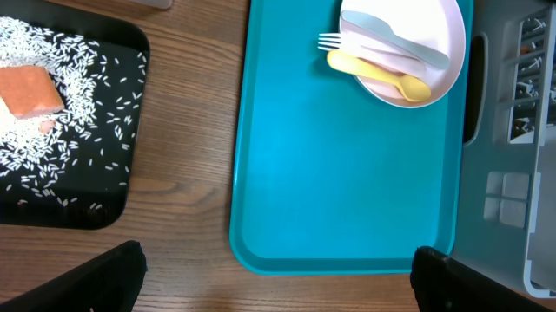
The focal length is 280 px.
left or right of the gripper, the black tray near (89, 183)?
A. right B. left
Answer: B. left
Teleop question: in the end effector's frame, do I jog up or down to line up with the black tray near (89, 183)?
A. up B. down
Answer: B. down
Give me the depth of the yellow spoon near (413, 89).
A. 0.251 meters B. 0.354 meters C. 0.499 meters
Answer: B. 0.354 meters
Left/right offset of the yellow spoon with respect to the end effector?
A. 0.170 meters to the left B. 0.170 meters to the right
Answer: B. 0.170 meters to the right
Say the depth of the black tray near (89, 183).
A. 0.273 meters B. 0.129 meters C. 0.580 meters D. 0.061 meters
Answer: A. 0.273 meters
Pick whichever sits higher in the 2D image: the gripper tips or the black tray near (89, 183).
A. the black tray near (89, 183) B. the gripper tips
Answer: A. the black tray near (89, 183)
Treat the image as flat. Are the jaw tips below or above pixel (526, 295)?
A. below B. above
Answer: B. above
